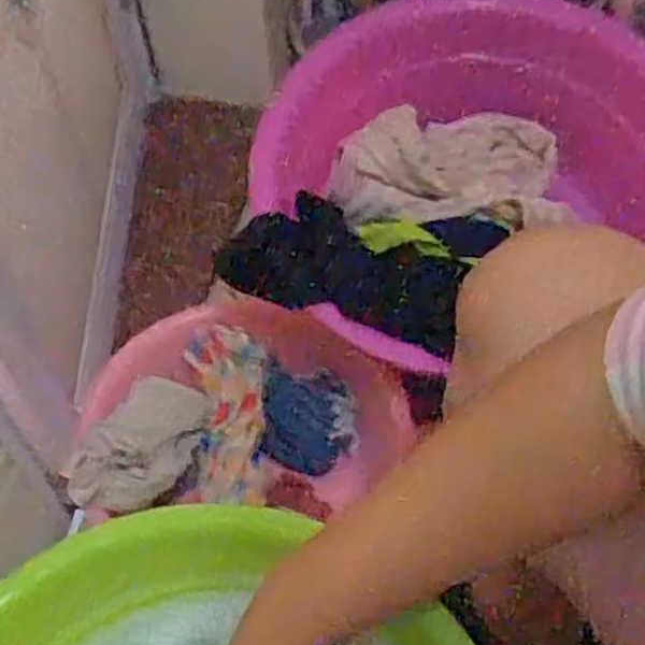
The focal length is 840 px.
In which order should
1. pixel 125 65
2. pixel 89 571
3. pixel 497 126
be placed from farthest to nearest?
pixel 497 126 > pixel 125 65 > pixel 89 571

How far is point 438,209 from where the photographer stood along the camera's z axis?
0.886 meters

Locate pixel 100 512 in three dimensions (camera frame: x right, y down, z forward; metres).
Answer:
(-0.205, 0.175, 0.753)

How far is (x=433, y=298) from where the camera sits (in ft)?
2.890

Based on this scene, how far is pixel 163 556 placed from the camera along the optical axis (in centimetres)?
49.8

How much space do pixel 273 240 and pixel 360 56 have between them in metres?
0.209

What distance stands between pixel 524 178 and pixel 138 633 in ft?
1.995

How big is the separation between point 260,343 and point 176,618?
17.17 inches

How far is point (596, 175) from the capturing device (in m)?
0.865

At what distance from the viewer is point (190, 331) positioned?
2.944ft

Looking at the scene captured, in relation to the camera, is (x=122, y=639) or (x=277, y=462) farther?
(x=277, y=462)

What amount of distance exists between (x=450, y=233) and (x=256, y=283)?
205mm

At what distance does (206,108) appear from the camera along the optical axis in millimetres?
898

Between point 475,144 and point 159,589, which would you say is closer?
point 159,589

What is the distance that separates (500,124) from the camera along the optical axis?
946mm

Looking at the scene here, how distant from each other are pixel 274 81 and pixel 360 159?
116 millimetres

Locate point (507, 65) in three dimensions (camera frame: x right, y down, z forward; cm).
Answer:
(19.8, -27.3, 94.3)

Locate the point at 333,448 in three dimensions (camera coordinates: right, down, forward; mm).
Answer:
(11, 135, 881)

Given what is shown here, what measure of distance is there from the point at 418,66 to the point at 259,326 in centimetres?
31.9

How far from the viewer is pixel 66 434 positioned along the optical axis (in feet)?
2.510

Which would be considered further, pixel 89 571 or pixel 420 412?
pixel 420 412

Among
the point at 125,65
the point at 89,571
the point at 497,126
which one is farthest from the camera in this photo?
the point at 497,126

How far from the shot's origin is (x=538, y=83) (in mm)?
977
